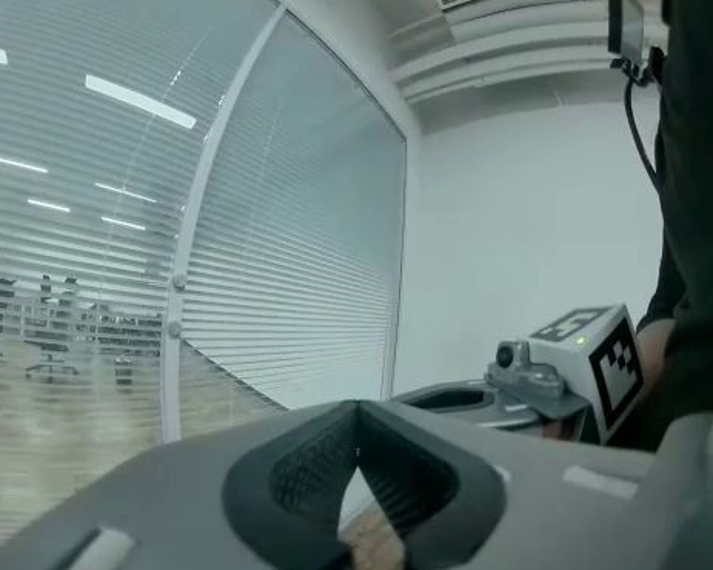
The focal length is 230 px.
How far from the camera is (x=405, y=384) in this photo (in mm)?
1049

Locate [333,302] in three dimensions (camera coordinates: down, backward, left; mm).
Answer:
(60, -777, 78)

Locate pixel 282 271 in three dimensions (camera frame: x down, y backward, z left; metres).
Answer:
(-0.037, -0.626, 0.204)

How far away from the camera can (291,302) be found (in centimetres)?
64.9

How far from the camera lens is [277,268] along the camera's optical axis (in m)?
0.615

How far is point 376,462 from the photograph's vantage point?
0.294 feet

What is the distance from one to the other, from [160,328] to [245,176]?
1.325 ft

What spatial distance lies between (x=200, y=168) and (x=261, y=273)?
11.34 inches

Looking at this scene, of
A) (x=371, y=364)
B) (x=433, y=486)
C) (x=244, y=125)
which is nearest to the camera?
(x=433, y=486)

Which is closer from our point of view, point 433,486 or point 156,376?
point 433,486

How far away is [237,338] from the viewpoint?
51.9 cm

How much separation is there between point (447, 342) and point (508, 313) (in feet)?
1.013

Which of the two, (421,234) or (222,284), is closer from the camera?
(222,284)

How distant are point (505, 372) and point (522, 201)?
48.33 inches

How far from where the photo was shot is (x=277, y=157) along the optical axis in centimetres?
59.9

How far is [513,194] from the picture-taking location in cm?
101.6

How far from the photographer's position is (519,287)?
3.010 ft

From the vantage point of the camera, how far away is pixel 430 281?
44.06 inches

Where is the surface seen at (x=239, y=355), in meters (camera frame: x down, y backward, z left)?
(0.170, -0.519, 0.285)

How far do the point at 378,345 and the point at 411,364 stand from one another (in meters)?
0.223

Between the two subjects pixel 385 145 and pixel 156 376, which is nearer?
pixel 156 376

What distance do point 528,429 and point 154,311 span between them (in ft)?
1.856

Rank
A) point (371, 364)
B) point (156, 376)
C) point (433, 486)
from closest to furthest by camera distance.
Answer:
point (433, 486)
point (156, 376)
point (371, 364)
